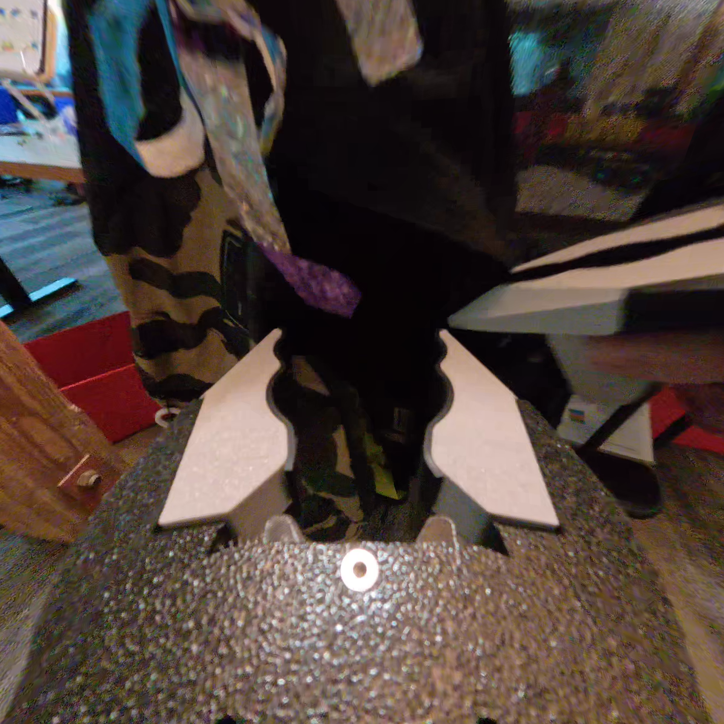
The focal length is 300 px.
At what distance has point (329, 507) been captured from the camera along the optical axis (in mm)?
224

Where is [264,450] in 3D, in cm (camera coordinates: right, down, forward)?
(-2.4, 2.2, 7.6)

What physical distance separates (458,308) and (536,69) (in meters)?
0.207

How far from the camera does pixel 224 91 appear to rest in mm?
99

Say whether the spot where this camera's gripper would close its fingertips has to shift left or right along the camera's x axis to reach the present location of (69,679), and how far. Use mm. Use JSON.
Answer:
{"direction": "left", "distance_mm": 40}

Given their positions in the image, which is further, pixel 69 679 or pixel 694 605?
pixel 694 605

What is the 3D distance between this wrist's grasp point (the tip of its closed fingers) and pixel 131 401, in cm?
105.1

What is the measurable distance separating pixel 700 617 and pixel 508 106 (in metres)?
1.188

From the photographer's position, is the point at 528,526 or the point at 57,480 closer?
the point at 528,526

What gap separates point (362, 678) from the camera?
4.0cm

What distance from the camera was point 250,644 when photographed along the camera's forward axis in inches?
1.67

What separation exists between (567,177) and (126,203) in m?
0.323

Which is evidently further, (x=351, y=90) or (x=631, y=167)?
(x=631, y=167)

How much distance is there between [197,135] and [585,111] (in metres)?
0.265

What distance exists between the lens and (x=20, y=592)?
26.56 inches

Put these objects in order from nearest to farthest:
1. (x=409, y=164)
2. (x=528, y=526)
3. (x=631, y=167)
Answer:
(x=528, y=526) → (x=409, y=164) → (x=631, y=167)

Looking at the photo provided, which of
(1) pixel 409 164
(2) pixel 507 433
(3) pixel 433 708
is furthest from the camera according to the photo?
(1) pixel 409 164

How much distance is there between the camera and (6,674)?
583 mm

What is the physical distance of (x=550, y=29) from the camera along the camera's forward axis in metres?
0.202

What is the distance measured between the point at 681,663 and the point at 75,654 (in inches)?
3.45

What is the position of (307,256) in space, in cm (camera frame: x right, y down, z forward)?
(-2.3, -4.3, 12.5)

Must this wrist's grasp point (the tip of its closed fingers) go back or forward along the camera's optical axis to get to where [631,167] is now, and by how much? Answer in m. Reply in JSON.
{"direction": "forward", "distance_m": 0.080}

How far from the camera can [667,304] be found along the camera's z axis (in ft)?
0.281

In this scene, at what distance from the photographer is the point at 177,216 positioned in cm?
20.1

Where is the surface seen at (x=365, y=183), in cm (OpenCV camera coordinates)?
(0.1, -6.4, 10.9)

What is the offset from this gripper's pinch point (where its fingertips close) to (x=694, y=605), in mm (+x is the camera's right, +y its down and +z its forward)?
(806, 604, 583)

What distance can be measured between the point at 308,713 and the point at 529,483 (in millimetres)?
56
